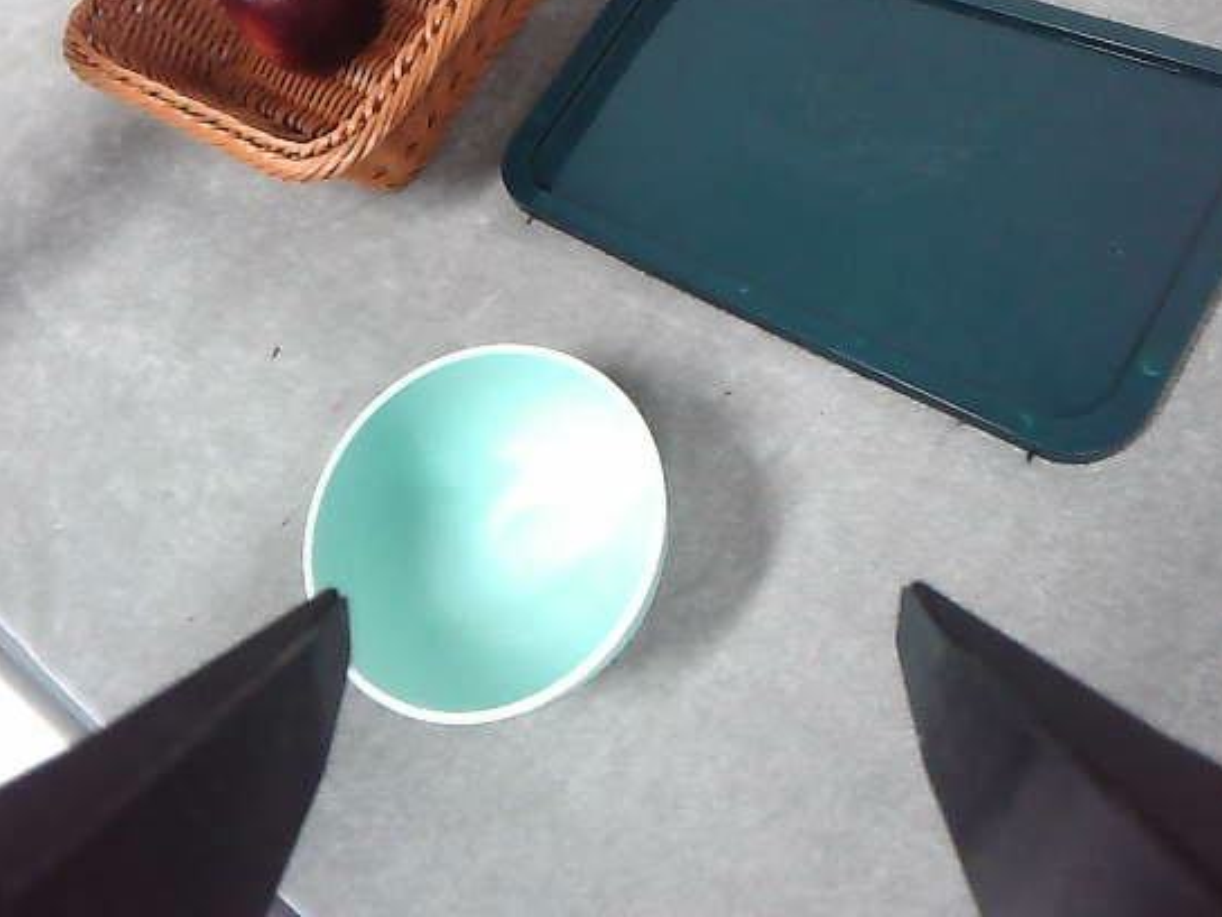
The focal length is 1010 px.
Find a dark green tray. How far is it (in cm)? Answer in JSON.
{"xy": [987, 198], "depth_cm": 36.8}
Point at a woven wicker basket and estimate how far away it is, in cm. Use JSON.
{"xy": [149, 36], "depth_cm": 47.9}
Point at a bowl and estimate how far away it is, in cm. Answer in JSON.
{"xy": [487, 514], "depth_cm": 37.5}
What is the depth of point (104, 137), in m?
0.516
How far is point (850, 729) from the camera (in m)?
0.314
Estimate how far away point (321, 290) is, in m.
0.439
